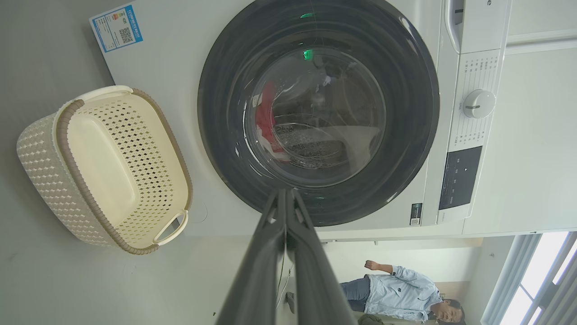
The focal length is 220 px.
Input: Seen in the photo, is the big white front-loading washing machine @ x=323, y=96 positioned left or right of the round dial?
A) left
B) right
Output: A)
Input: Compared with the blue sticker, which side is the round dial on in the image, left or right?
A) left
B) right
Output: B)
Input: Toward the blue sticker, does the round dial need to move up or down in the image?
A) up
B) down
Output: A)
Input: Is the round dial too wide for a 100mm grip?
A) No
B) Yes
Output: A)
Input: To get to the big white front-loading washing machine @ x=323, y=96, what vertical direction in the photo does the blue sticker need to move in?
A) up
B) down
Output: B)
